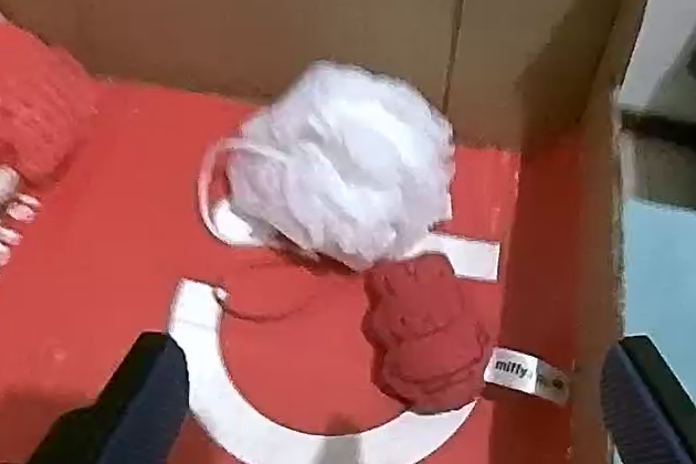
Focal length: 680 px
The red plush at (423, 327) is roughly 1.6 in across.
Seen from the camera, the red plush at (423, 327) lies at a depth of 10.0 in.
